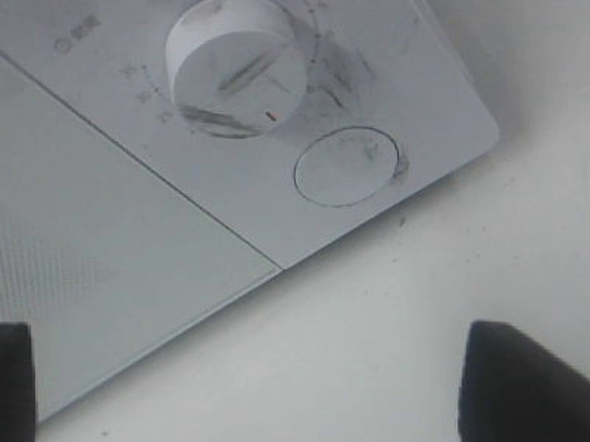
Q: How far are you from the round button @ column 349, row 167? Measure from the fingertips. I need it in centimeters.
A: Distance is 13.2 centimeters.
